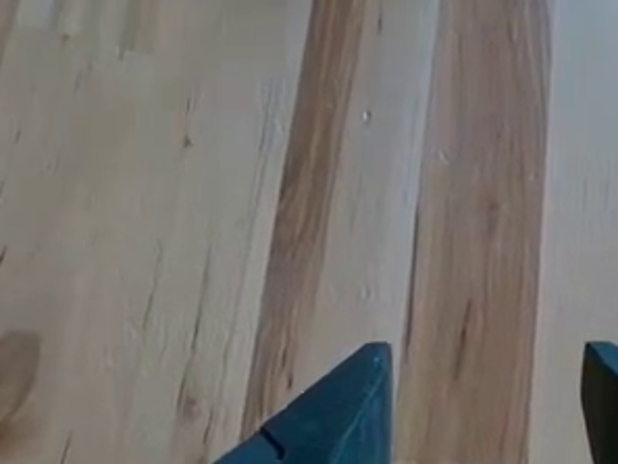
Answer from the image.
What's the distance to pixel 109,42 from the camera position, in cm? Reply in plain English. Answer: It's 22.9 cm away.
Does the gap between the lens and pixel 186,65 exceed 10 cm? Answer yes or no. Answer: Yes.
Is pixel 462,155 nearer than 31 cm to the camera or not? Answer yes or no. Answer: Yes.
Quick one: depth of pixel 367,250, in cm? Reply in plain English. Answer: That's 21.6 cm.
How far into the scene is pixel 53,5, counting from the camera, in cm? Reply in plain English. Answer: The depth is 23.2 cm.
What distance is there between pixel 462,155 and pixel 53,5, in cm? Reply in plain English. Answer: Around 14.0 cm, point to point.
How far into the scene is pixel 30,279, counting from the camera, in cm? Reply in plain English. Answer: Roughly 20.8 cm.
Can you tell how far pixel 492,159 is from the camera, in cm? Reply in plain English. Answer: Estimated at 22.7 cm.
